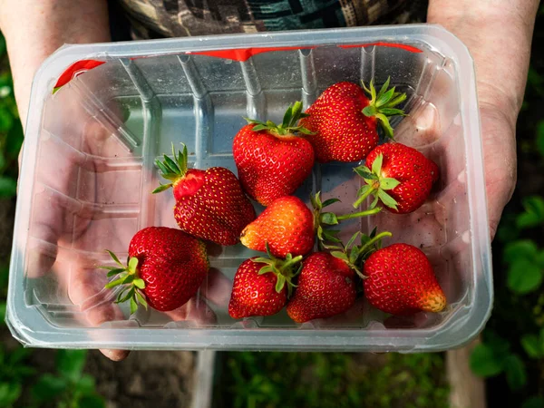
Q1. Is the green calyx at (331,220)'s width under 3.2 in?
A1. Yep

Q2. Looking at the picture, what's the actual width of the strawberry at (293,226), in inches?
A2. 1.1

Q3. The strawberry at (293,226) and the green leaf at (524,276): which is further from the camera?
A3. green leaf

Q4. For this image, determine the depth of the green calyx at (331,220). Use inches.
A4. 15.7

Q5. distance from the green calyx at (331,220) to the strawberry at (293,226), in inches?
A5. 0.8

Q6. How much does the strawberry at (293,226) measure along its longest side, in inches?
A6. 2.6

